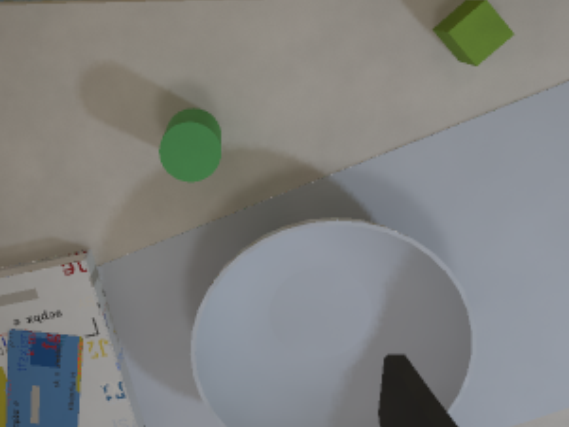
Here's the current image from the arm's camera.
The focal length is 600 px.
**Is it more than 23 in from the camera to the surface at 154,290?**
Nope

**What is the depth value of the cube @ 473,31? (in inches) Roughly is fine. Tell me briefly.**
14 in, roughly.

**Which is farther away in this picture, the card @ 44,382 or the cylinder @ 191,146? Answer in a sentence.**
I think the card.

